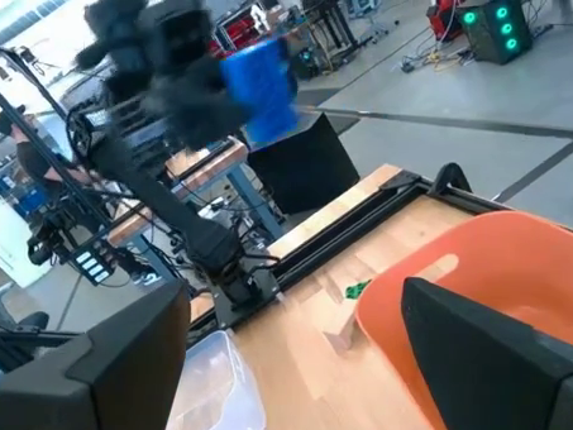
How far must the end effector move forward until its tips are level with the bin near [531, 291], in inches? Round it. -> 10 in.
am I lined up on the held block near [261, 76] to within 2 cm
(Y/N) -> N.
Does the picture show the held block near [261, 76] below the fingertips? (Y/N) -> N.
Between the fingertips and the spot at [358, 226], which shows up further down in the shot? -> The fingertips.
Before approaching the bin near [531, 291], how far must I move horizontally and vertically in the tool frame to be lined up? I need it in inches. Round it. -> Right 10 in / down 6 in.
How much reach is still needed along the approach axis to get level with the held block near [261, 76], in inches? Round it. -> 9 in.
